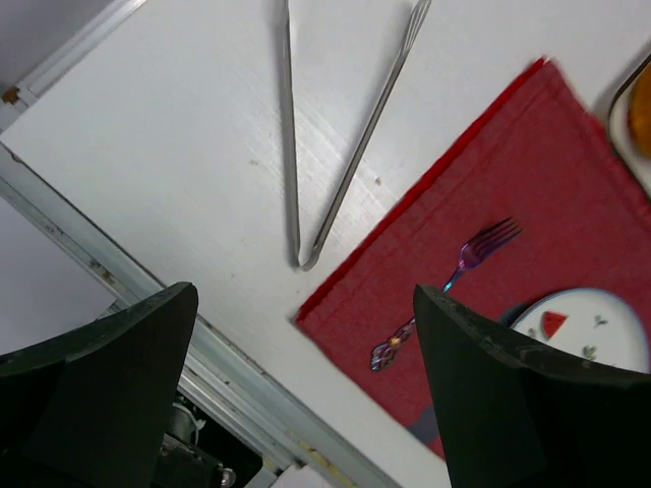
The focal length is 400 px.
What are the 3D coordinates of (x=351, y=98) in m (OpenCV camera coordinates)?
(0.031, -0.140, 0.372)

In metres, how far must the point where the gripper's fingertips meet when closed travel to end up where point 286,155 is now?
0.239

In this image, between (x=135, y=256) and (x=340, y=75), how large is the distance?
24.6 centimetres

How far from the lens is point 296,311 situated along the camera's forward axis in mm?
383

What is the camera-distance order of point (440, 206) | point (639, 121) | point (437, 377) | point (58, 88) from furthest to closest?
point (639, 121)
point (440, 206)
point (58, 88)
point (437, 377)

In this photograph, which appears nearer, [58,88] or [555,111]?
[58,88]

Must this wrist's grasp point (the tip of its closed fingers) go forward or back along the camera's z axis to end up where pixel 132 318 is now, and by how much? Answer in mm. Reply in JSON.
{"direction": "back", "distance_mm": 43}

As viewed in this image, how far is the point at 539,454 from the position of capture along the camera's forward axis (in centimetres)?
6.7

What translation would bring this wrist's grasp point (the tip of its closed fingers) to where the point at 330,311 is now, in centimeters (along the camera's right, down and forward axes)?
(1.7, 4.3, 22.6)

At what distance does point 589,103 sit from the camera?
0.424 meters

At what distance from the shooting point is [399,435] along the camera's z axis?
1.372 feet

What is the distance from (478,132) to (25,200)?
41.8 centimetres

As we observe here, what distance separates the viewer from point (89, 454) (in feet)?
0.273

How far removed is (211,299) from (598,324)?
42.2 centimetres

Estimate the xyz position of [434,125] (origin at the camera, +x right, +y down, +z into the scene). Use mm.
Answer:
(115, -120, 391)

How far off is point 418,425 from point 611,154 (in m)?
0.355

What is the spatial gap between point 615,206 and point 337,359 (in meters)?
0.343

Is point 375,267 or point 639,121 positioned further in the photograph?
point 639,121

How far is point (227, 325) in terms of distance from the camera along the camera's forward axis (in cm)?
37.0

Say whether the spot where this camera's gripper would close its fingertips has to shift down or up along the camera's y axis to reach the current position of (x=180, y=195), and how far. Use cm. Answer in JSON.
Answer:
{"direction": "up", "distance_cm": 6.2}

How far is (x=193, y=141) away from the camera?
348 millimetres

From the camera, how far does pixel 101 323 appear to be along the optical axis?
103 mm

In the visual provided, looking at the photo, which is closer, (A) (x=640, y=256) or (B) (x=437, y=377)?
(B) (x=437, y=377)

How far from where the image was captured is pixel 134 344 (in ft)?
0.337

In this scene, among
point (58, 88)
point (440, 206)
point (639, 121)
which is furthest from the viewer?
point (639, 121)

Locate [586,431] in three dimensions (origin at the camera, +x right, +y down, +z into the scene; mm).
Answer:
(37, 26, 55)

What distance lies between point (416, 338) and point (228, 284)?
0.195 meters
